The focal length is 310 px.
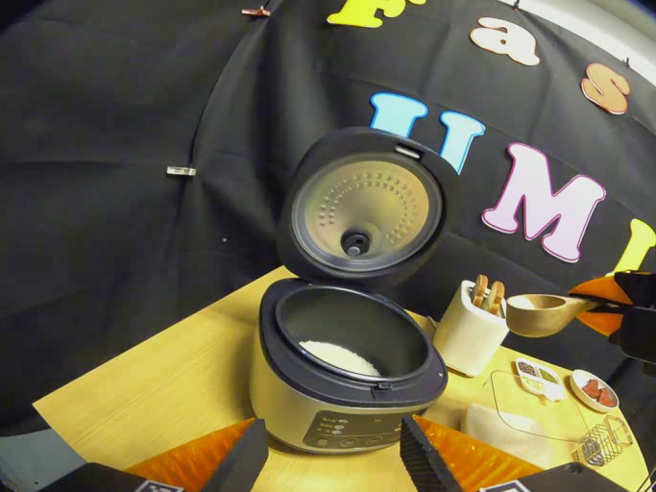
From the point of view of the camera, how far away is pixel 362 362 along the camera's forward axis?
17.38 inches

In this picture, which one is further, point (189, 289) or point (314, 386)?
point (189, 289)

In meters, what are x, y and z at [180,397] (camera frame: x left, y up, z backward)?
(0.197, -0.218, -0.322)

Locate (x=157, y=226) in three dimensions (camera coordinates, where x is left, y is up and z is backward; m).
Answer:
(0.515, 0.082, -0.828)

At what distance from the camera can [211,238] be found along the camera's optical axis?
3.064ft

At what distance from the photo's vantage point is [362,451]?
0.282 m

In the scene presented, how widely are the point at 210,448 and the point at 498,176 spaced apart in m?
0.869

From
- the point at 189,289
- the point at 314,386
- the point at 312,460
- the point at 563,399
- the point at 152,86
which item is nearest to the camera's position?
the point at 314,386

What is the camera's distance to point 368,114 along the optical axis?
79.4 cm

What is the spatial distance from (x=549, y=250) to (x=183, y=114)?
1.138m

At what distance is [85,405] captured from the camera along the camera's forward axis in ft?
0.784

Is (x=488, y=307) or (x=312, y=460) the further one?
(x=488, y=307)

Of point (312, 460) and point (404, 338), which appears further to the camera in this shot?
point (404, 338)

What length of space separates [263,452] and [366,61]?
3.303ft

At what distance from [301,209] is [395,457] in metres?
0.399

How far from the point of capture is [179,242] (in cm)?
91.3

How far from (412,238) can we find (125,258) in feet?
2.538

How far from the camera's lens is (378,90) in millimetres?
775

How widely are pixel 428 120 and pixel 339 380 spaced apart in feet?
2.556

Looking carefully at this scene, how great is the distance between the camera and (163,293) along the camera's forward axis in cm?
91.1

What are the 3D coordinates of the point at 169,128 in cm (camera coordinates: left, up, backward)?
(45.4, 40.3, -74.9)

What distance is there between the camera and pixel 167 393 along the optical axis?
321 millimetres

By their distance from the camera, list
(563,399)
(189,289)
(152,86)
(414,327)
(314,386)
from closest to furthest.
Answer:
(314,386)
(414,327)
(563,399)
(152,86)
(189,289)
